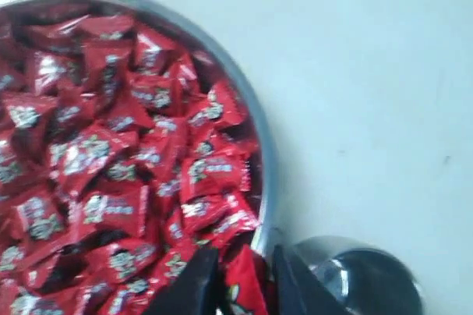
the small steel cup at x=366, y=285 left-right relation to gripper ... right
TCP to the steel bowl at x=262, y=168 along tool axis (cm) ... 11.6
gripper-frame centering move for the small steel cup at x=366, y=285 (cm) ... right 7.1; down 7.1
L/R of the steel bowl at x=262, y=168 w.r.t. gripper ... right
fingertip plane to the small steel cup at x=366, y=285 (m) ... 0.088
